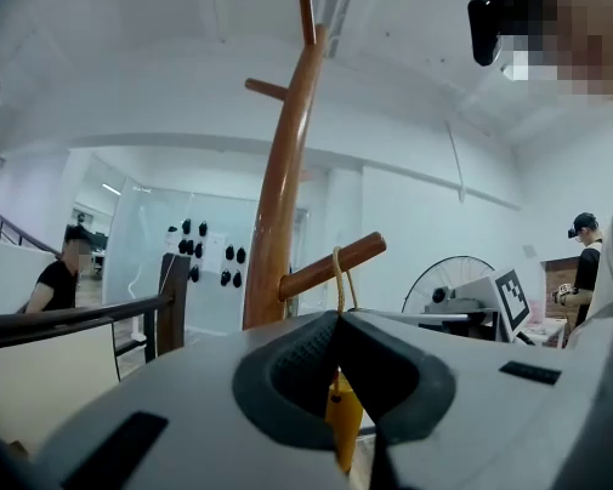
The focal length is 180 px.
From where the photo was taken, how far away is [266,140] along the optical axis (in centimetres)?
121.7

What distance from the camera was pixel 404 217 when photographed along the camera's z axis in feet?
4.215

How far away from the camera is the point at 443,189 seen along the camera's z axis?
1332mm

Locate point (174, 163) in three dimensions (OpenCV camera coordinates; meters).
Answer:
(-2.645, -1.509, 3.048)

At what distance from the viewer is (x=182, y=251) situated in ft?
9.492

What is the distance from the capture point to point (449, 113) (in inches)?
55.38

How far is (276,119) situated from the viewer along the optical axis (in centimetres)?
124.5

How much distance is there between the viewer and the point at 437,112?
1.394 meters

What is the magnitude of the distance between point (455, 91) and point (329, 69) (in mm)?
1470

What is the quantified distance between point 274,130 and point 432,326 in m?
1.490

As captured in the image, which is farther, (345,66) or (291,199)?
(345,66)

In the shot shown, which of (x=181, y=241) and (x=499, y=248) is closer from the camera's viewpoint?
(x=499, y=248)

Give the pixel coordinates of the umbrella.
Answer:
(341,412)

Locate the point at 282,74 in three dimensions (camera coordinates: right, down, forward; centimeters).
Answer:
(-28.5, -156.7, 129.3)

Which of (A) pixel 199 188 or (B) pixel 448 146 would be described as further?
(A) pixel 199 188

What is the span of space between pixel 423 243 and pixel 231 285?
9.069 ft

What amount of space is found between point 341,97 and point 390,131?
1.795 feet

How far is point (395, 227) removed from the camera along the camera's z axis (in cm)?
127.3
